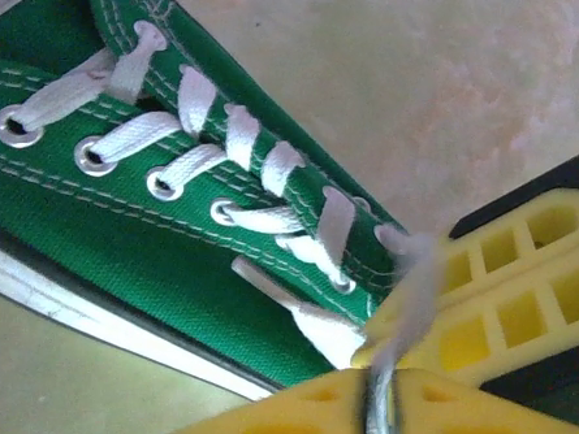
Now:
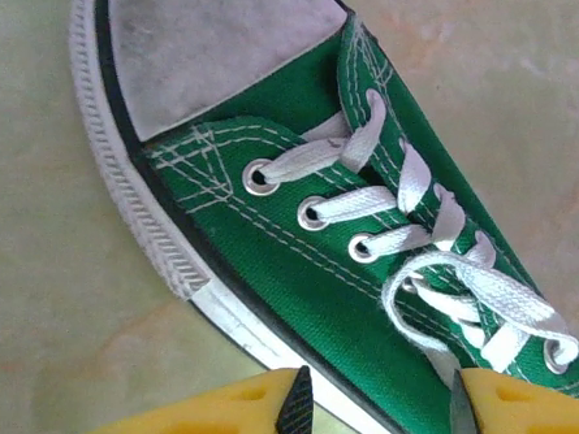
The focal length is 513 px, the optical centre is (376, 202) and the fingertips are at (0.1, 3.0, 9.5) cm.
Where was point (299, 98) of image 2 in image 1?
[49, 36]
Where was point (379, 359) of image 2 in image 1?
[202, 299]
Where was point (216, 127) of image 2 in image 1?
out of view
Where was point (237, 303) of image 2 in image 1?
[19, 266]
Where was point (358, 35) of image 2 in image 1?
out of view
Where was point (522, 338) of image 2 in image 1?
[345, 230]
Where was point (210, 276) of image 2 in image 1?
out of view
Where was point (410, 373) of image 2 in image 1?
[239, 305]
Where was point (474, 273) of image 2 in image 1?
[281, 179]
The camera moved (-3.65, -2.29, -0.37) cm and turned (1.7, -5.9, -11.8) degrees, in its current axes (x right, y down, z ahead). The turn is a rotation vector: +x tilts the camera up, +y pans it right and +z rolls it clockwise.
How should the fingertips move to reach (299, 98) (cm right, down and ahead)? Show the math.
In image 1: (49, 36)
Lens distortion: small
Without the rotation = (49, 36) rotated by (-1.7, 5.9, 11.8) degrees = (157, 7)
Shift in x = 157 − 299 = -142 px
Pixels from centre = 157 − 376 = -219 px
Depth = (focal length × move right − pixels from centre × move ahead) / shift = (513 × (-3.65) − (-219) × (-0.37)) / (-142) = (-1872.45 − 81.03) / (-142) = -1953.48 / (-142) = 13.8 cm
Right of the camera = (x − centre x) × depth / focal length = (299 − 376) × 13.8 / 513 = -2.1 cm
Down from the camera = (y − centre y) × depth / focal length = (98 − 202) × 13.8 / 513 = -2.8 cm
From the fingertips = (right, down, depth) − fingertips = (-2.1, -2.8, 13.8) − (0.1, 3.0, 9.5) = (-2.2, -5.8, 4.3) cm
Between the fingers? no
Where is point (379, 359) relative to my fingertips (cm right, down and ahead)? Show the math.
In image 1: (202, 299)
Lens distortion: small
Without the rotation = (202, 299) rotated by (-1.7, 5.9, 11.8) degrees = (241, 280)
Shift in x = 241 − 379 = -138 px
Pixels from centre = 241 − 376 = -135 px
Depth = (focal length × move right − pixels from centre × move ahead) / shift = (513 × (-3.65) − (-135) × (-0.37)) / (-138) = (-1872.45 − 49.95) / (-138) = -1922.4 / (-138) = 13.9 cm
Right of the camera = (x − centre x) × depth / focal length = (379 − 376) × 13.9 / 513 = 0.1 cm
Down from the camera = (y − centre y) × depth / focal length = (359 − 202) × 13.9 / 513 = 4.3 cm
From the fingertips = (right, down, depth) − fingertips = (0.1, 4.3, 13.9) − (0.1, 3.0, 9.5) = (0.0, 1.3, 4.4) cm
Between the fingers? no
